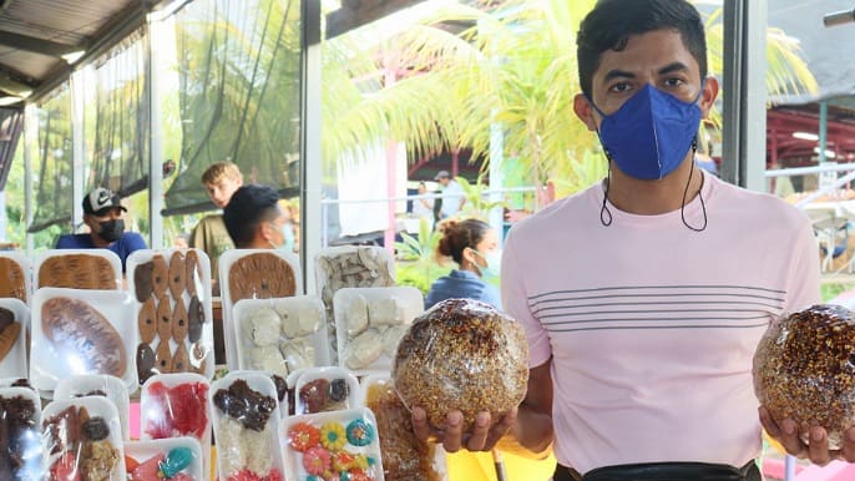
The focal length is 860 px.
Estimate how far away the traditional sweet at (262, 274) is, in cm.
251.0
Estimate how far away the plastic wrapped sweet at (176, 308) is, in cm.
243.0
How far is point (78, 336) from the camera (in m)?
2.242
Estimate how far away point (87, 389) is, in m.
2.166
